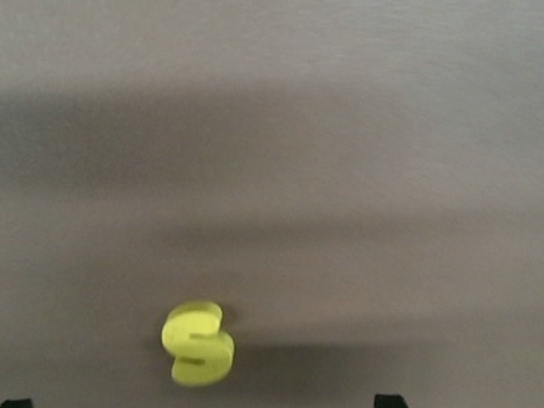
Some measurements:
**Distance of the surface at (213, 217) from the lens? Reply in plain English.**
The surface at (213, 217) sits 17.0 centimeters from the camera.

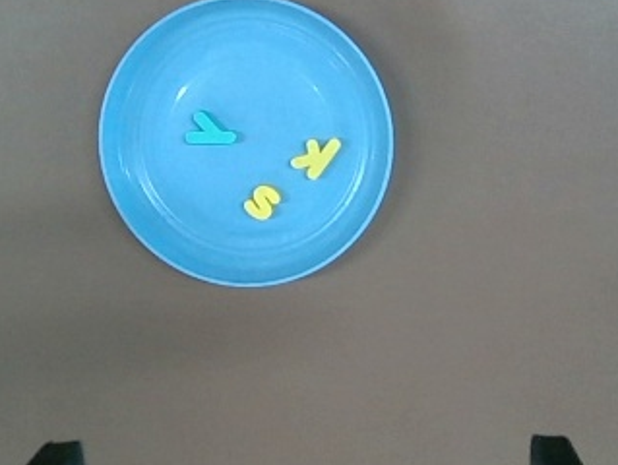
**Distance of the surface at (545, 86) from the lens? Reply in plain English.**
The surface at (545, 86) sits 51.0 centimeters from the camera.

